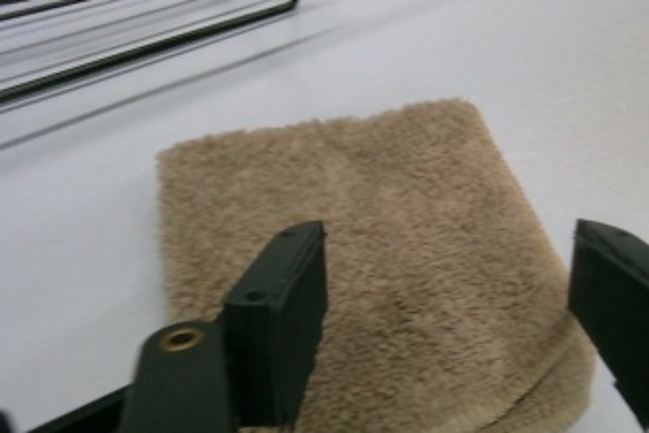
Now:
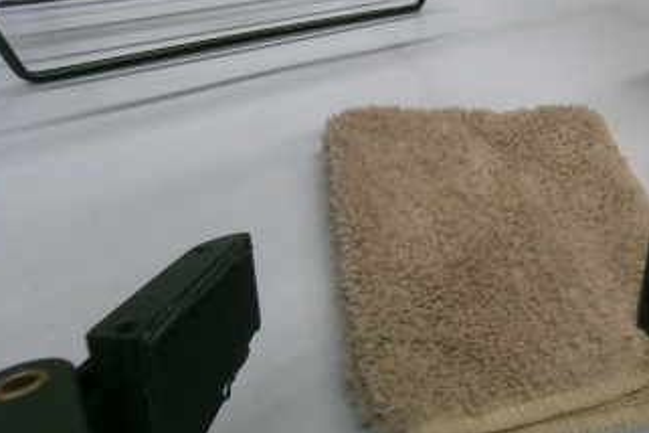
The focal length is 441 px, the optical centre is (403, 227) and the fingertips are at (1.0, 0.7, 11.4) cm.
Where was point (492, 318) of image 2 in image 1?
[328, 364]
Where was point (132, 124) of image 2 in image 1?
out of view
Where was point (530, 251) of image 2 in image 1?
[381, 278]
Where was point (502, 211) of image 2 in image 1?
[353, 235]
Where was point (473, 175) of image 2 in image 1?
[325, 196]
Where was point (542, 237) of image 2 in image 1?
[396, 259]
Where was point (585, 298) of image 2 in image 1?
[440, 323]
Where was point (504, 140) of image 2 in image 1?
[363, 151]
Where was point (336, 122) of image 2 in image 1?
[162, 161]
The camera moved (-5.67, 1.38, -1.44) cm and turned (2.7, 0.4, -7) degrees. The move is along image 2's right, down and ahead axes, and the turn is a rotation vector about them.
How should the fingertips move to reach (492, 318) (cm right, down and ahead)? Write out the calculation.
Same point in image 1: (328, 364)
Lens distortion: small
Corrected for the turn = (328, 364) rotated by (-2.7, -0.4, 7) degrees = (306, 377)
Shift in x = 306 - 492 = -186 px
Pixels from centre = 306 - 403 = -97 px
Depth = (focal length * move right - pixels from centre * move ahead) / shift = (441 * (-5.67) - (-97) * (-1.44)) / (-186) = (-2500.47 - 139.68) / (-186) = -2640.15 / (-186) = 14.2 cm
Right of the camera = (x - centre x) * depth / focal length = (492 - 403) * 14.2 / 441 = 2.9 cm
Down from the camera = (y - centre y) * depth / focal length = (318 - 227) * 14.2 / 441 = 2.9 cm
From the fingertips = (right, down, depth) - fingertips = (2.9, 2.9, 14.2) - (1.0, 0.7, 11.4) = (1.9, 2.2, 2.8) cm
If I closed now, would that point be between the fingertips? no
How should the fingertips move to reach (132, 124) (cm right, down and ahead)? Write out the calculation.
Same point in image 1: out of view, so can't triangulate
Estimated depth ≈ 17.8 cm
Right of the camera ≈ -11.1 cm
Down from the camera ≈ -4.2 cm
From the fingertips = (right, down, depth) - fingertips = (-11.1, -4.2, 17.8) - (1.0, 0.7, 11.4) = (-12.1, -4.9, 6.4) cm
If I closed now, would that point be between the fingertips? no
